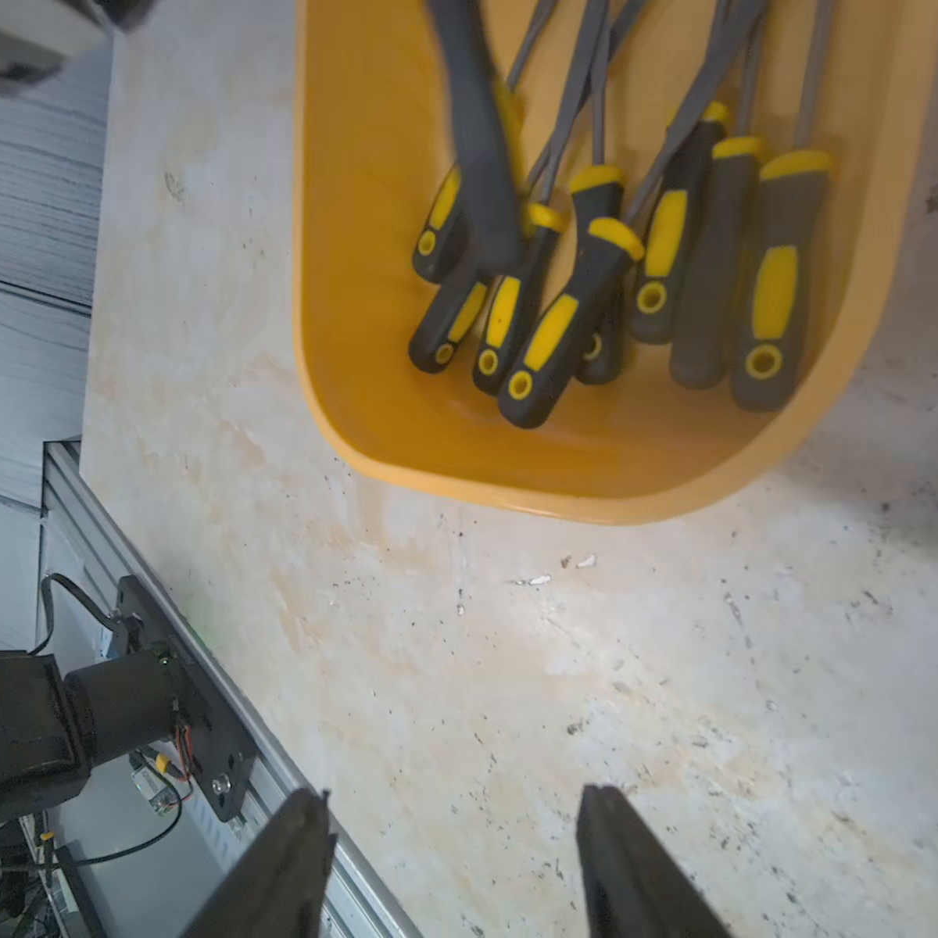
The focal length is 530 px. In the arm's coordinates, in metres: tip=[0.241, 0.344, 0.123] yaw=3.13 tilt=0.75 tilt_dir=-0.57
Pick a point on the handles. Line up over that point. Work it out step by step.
Handles: at (772, 276)
Where the gripper would land: (659, 623)
Error right in the image ≈ 0.031 m
Error up in the image ≈ 0.098 m
Image right, in the arm's axes = (cos(yaw), sin(yaw)) = (cos(3.13), sin(3.13)) = (-1.000, 0.012)
Image up, in the arm's axes = (-sin(yaw), cos(yaw)) = (-0.012, -1.000)
Move = error right × image right + error up × image up = 0.031 × (-1.000, 0.012) + 0.098 × (-0.012, -1.000) = (-0.032, -0.098) m
New position = tip + move = (0.241, 0.344) + (-0.032, -0.098) = (0.209, 0.246) m
Distance to move = √((-0.032)² + (-0.098)²) = 0.103 m
Lined up already (within 0.02 m)? 0.103 ≥ 0.02, so no
